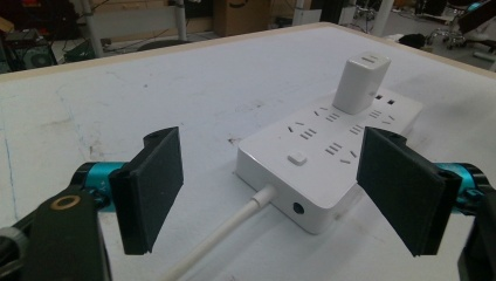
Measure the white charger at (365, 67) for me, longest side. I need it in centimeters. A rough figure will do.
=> 6 cm
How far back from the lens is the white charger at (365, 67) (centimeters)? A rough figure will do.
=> 23 cm
